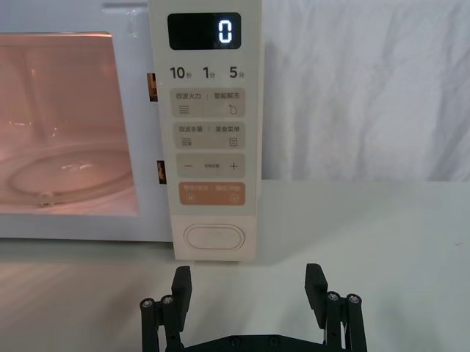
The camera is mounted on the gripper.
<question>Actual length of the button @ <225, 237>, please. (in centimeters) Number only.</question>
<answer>5.7</answer>
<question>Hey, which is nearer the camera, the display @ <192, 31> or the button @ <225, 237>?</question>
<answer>display</answer>
